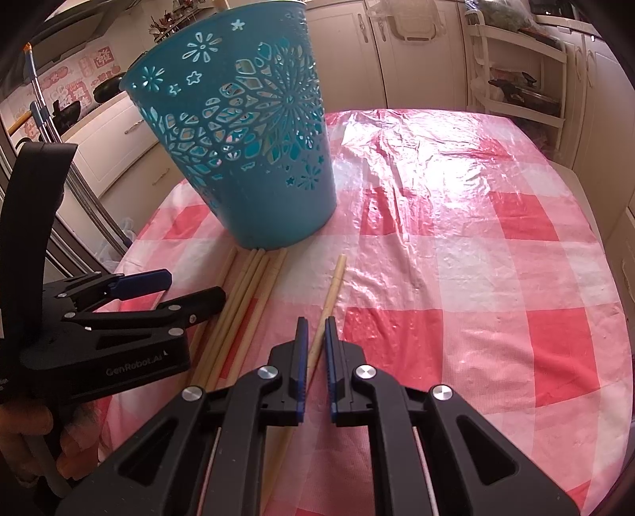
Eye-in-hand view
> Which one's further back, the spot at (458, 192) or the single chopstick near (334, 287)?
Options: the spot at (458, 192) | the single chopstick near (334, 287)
the spot at (458, 192)
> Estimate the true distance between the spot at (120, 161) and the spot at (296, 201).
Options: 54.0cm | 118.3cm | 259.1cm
118.3cm
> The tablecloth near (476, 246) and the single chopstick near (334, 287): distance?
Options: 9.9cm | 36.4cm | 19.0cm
9.9cm
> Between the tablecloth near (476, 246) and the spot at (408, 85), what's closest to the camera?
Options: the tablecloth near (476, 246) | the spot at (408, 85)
the tablecloth near (476, 246)
